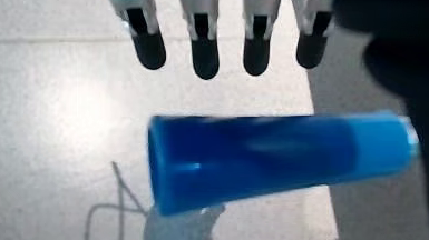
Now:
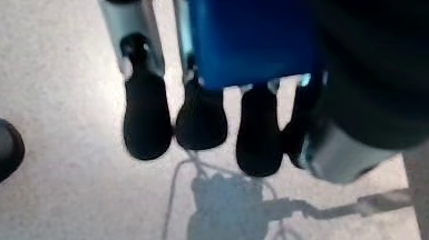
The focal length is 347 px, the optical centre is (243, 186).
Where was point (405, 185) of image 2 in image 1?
[335, 235]
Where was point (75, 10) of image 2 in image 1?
[37, 63]
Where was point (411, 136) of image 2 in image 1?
moved
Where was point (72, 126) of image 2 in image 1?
[23, 172]
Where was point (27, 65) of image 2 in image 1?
out of view
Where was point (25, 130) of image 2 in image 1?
out of view
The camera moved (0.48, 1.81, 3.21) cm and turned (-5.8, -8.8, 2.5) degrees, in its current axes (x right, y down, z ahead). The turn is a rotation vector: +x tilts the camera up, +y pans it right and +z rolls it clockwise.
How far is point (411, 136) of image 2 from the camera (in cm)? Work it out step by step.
In image 1: it moved, so can't triangulate
Estimated depth ≈ 9.7 cm
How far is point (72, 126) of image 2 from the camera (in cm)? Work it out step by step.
In image 1: (23, 172)
Lens distortion: small
Without the rotation = (23, 172) rotated by (5.8, 8.8, -2.5) degrees = (89, 147)
Disparity in y = 147 − 126 = 21 px
Pixels from centre = 147 − 186 = -39 px
Depth = (focal length × move down − pixels from centre × move ahead) / disparity = (347 × 1.81 − (-39) × 3.21) / 21 = (628.07 − (-125.19)) / 21 = 753.26 / 21 = 35.9 cm
